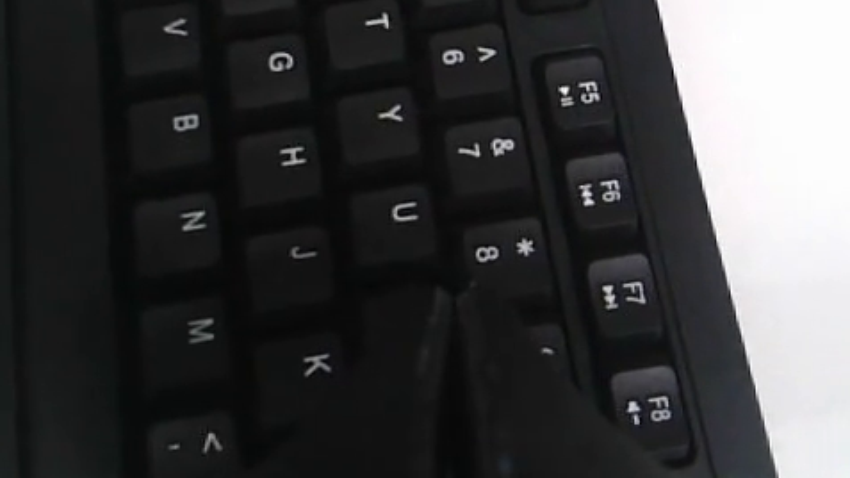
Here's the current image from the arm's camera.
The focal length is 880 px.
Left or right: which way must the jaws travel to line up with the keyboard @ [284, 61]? Left
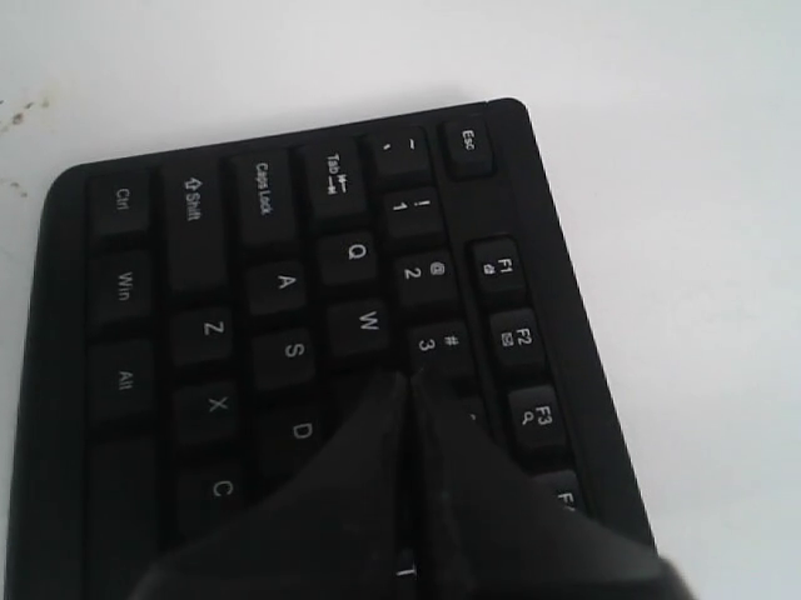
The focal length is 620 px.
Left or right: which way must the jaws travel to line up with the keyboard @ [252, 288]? Left
